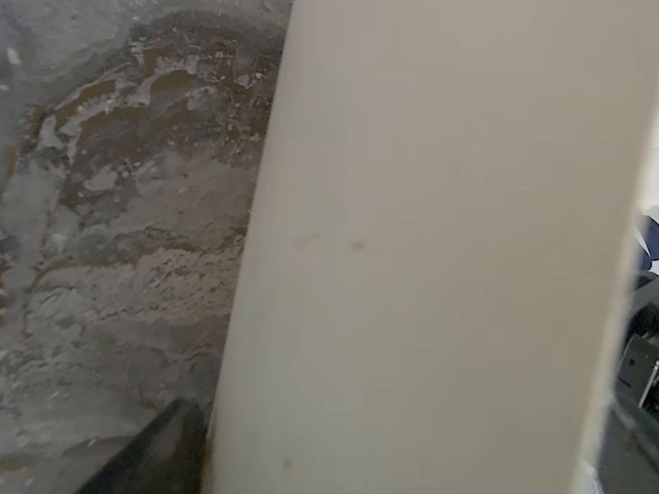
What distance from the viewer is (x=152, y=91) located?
0.501ft

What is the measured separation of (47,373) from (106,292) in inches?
0.90

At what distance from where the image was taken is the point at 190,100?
161mm

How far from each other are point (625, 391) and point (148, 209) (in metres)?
0.212

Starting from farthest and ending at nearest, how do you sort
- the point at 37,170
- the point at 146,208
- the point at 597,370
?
1. the point at 146,208
2. the point at 37,170
3. the point at 597,370

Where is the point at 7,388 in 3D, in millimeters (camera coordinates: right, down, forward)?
(-81, 32, 146)

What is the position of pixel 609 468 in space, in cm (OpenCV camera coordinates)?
(5.7, 4.2, 9.7)

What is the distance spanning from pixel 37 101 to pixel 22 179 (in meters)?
0.019

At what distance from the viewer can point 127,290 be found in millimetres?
162

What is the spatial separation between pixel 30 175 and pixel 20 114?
1.5cm

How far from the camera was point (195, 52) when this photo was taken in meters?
0.159

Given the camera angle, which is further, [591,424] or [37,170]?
[37,170]

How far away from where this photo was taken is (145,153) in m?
0.156

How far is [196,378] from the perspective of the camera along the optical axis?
185mm

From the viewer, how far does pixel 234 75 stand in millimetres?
170

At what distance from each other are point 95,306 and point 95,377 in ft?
0.065

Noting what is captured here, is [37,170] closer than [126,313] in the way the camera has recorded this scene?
Yes

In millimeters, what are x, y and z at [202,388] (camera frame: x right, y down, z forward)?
(-42, 44, 187)

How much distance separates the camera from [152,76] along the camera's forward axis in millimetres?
152

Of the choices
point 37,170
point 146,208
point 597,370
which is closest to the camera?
point 597,370

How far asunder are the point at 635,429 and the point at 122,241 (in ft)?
0.465

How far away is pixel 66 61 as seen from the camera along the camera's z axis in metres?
0.137
